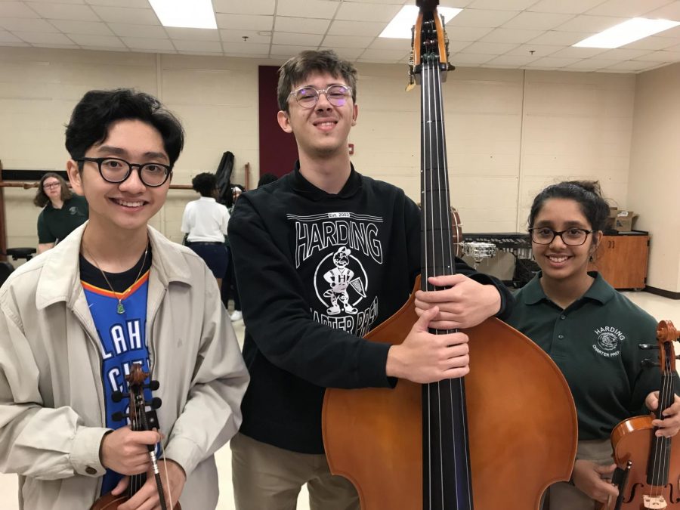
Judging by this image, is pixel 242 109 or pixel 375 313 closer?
pixel 375 313

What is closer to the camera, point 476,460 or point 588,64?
point 476,460

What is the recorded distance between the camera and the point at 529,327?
1.53 metres

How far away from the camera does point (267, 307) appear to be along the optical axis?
113cm

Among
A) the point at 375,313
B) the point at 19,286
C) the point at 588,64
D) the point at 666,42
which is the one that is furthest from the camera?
the point at 588,64

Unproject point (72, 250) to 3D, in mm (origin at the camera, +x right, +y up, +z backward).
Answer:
(-622, 11, -1131)

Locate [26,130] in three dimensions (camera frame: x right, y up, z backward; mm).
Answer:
(-4325, 1717, -6688)

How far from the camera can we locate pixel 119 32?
5852 mm

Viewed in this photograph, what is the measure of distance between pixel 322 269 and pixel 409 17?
5053mm

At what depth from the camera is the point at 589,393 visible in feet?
4.59

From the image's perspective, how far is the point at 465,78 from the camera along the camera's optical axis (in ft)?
24.9

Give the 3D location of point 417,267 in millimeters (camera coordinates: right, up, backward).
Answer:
(215, -36, -1346)

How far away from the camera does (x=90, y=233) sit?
1.17 metres

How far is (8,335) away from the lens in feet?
3.35

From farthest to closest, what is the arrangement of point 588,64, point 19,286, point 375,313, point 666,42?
point 588,64 > point 666,42 > point 375,313 > point 19,286

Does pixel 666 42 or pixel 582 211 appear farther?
pixel 666 42

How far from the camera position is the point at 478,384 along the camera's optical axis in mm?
1116

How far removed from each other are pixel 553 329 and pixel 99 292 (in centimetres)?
128

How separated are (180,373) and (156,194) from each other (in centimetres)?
44

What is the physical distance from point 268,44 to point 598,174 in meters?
5.70

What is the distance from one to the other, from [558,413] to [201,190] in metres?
4.72

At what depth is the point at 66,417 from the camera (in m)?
1.02

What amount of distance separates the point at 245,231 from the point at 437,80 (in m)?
0.59
